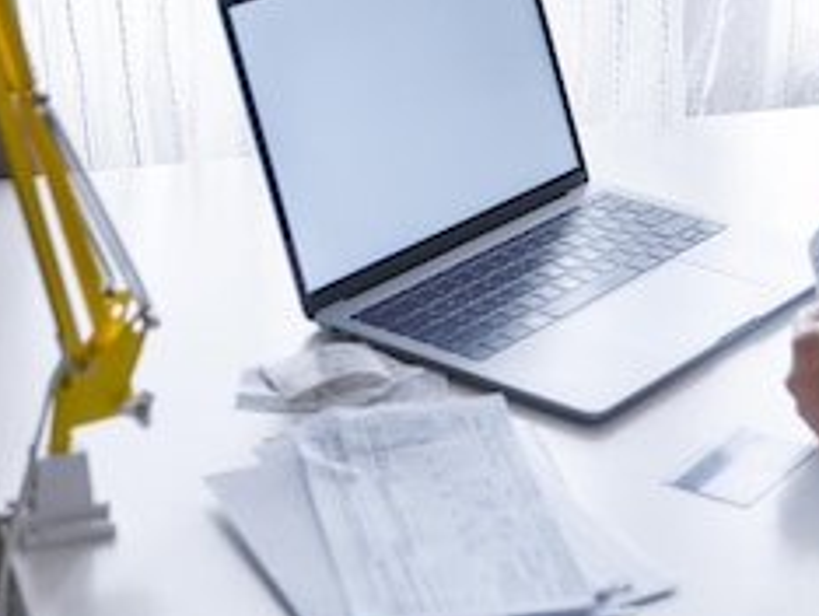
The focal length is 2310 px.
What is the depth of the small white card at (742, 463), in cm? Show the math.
Edge pixels: (668, 482), (816, 445)
Real span ≈ 8.5 cm
Span in pixels = √((816 - 668)² + (482 - 445)²) = 153 px
Distance from the camera = focal length × real span / span in pixels = 2310 × 8.5 / 153 = 128.3 cm
